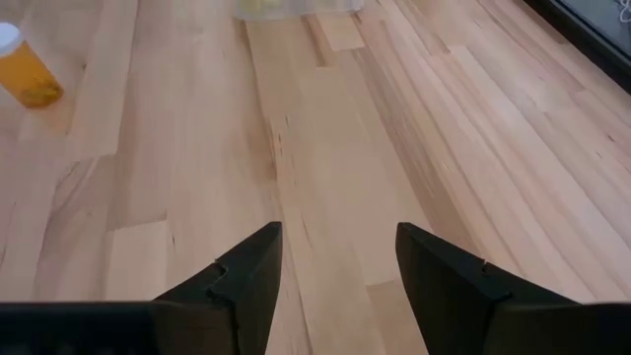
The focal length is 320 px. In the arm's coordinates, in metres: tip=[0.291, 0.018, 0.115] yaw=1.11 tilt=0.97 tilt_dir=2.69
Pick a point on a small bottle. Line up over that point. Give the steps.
Small bottle: at (27, 79)
Spot straight below the gripper: (330, 319)
Error right in the picture ≈ -0.288 m
Error up in the picture ≈ 0.204 m
Picture right, in the arm's axes = (cos(yaw), sin(yaw)) = (cos(1.11), sin(1.11)) = (0.445, 0.896)
Picture up, in the arm's axes = (-sin(yaw), cos(yaw)) = (-0.896, 0.445)
Move = error right × picture right + error up × picture up = -0.288 × (0.445, 0.896) + 0.204 × (-0.896, 0.445) = (-0.311, -0.167) m
Target = tip + move = (0.291, 0.018) + (-0.311, -0.167) = (-0.020, -0.149) m
Distance to move = √((-0.311)² + (-0.167)²) = 0.353 m
Lined up to begin with (within 0.02 m)? 0.353 ≥ 0.02, so no
